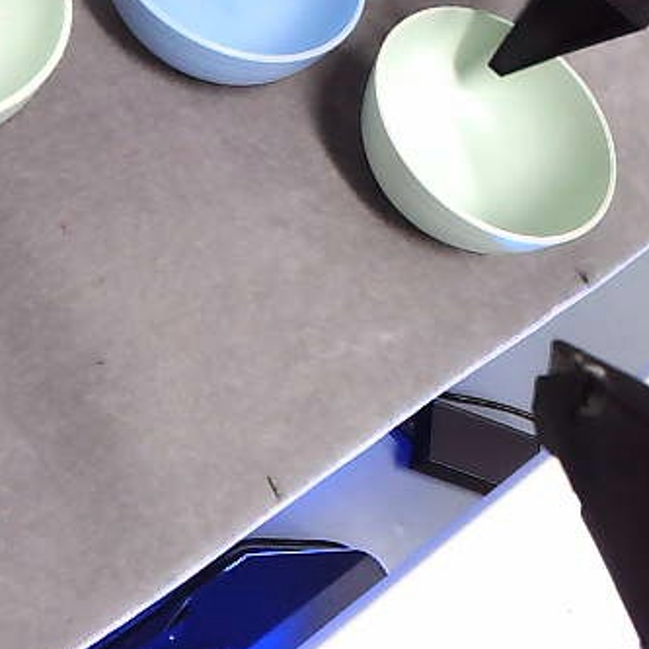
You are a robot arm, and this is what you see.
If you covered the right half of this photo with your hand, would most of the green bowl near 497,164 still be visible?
no

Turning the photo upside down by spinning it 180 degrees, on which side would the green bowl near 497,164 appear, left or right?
left

